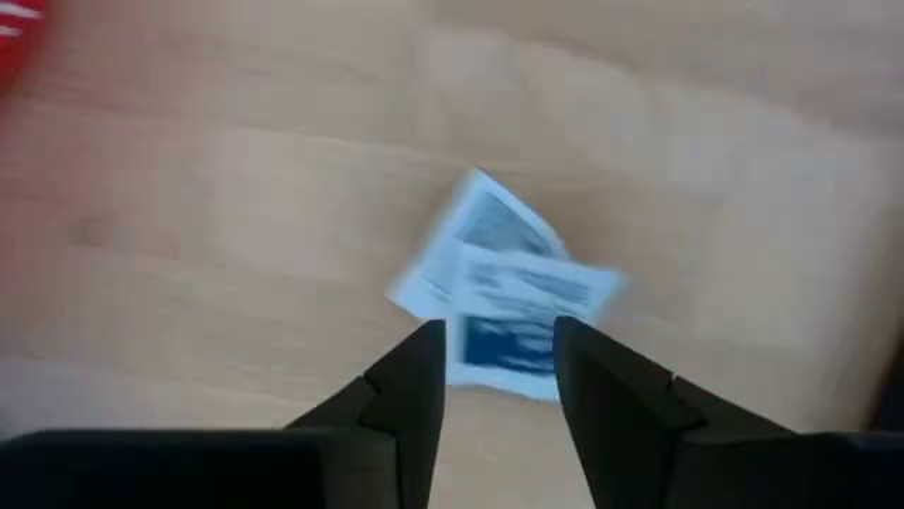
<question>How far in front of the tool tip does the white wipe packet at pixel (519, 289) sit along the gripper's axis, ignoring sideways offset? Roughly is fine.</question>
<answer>To be level with the white wipe packet at pixel (519, 289), the gripper must still advance 0.03 metres.</answer>
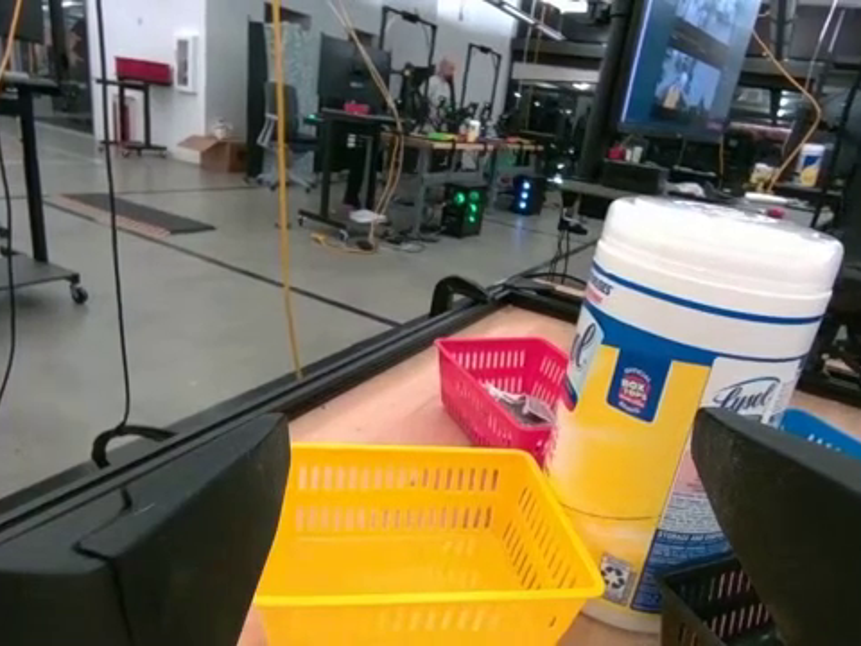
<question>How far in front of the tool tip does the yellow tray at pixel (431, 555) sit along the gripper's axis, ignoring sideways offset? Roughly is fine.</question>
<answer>To be level with the yellow tray at pixel (431, 555), the gripper must still advance 0.17 metres.</answer>
